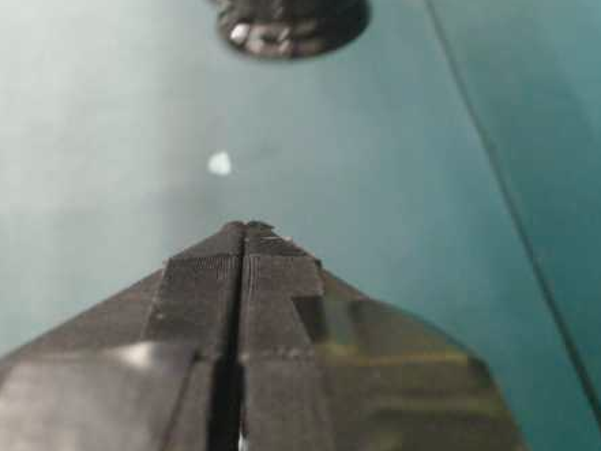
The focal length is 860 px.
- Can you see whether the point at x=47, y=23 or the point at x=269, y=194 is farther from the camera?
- The point at x=47, y=23
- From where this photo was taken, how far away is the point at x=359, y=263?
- Approx. 44.6 centimeters
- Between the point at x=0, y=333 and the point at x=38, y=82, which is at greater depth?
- The point at x=38, y=82
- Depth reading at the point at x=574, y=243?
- Approx. 44.3 centimeters
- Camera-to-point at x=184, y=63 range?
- Approx. 57.6 centimeters
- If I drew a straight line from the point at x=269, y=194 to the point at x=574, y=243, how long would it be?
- Approx. 16.7 centimeters
